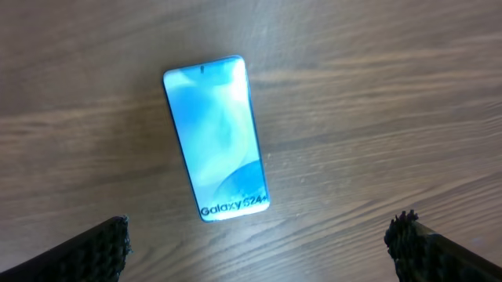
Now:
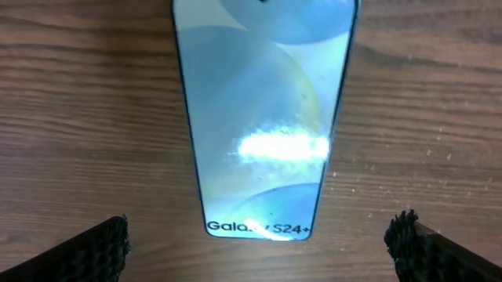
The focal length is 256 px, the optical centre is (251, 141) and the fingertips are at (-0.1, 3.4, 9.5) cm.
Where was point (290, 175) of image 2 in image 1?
[242, 159]
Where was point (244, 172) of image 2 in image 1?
[215, 162]
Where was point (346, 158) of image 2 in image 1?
[271, 143]
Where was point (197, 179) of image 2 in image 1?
[188, 176]
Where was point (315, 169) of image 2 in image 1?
[254, 150]
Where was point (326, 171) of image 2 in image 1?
[262, 153]
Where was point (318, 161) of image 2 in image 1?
[254, 146]
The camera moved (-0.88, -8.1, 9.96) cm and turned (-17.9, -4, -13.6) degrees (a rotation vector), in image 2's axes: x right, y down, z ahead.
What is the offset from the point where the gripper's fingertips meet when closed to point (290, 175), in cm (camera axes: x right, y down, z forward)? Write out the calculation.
Same point in image 1: (242, 159)
Lens distortion: small
Corrected for the turn = (242, 159) rotated by (17.9, 4, 13.6) degrees = (265, 78)
Disparity in y = 78 - 175 = -97 px
Pixels from centre = 78 - 141 = -63 px
Depth = (focal length · move down - pixels from centre · move ahead) / disparity = (256 · (-8.1) - (-63) · 9.96) / (-97) = (-2073.6 - (-627.48)) / (-97) = -1446.12 / (-97) = 14.9 cm
Right of the camera = (x - centre x) · depth / focal length = (290 - 251) · 14.9 / 256 = 2.3 cm
Down from the camera = (y - centre y) · depth / focal length = (175 - 141) · 14.9 / 256 = 2.0 cm
From the fingertips = (right, down, depth) - fingertips = (2.3, 2.0, 14.9) - (-0.1, 3.4, 9.5) = (2.4, -1.4, 5.4) cm
Between the fingers? no
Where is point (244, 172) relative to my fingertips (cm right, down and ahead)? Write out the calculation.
Same point in image 1: (215, 162)
Lens distortion: small
Corrected for the turn = (215, 162) rotated by (17.9, 4, 13.6) degrees = (238, 75)
Disparity in y = 75 - 172 = -97 px
Pixels from centre = 75 - 141 = -66 px
Depth = (focal length · move down - pixels from centre · move ahead) / disparity = (256 · (-8.1) - (-66) · 9.96) / (-97) = (-2073.6 - (-657.36)) / (-97) = -1416.24 / (-97) = 14.6 cm
Right of the camera = (x - centre x) · depth / focal length = (244 - 251) · 14.6 / 256 = -0.4 cm
Down from the camera = (y - centre y) · depth / focal length = (172 - 141) · 14.6 / 256 = 1.8 cm
From the fingertips = (right, down, depth) - fingertips = (-0.4, 1.8, 14.6) - (-0.1, 3.4, 9.5) = (-0.3, -1.6, 5.1) cm
Between the fingers? no
